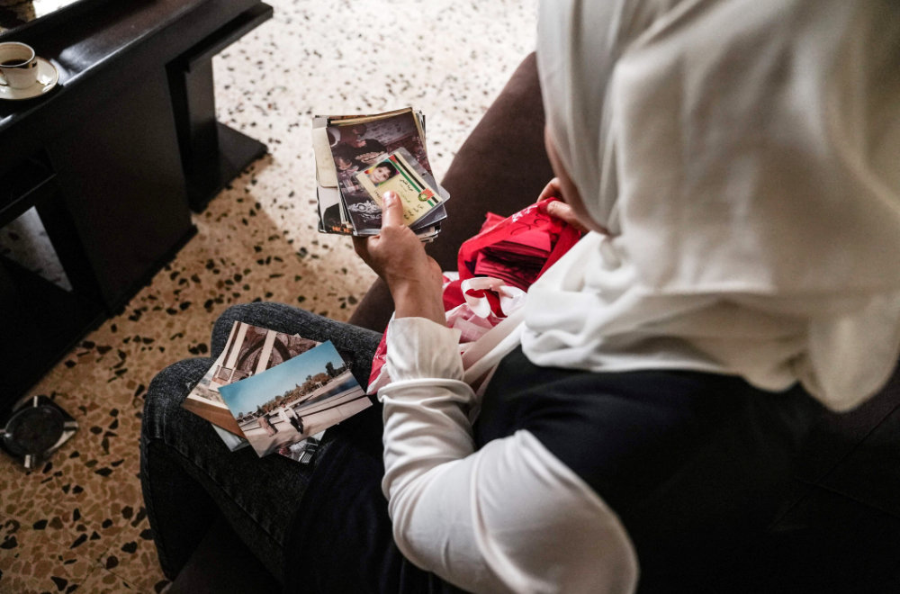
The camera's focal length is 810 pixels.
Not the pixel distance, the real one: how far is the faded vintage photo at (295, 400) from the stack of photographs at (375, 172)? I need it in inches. About 10.6 inches, straight-line.
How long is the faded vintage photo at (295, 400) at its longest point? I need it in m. It measures roughly 0.129 meters.
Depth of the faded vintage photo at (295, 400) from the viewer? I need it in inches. Maybe 32.8 inches.
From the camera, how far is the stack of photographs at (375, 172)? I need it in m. 0.912 meters, roughly.
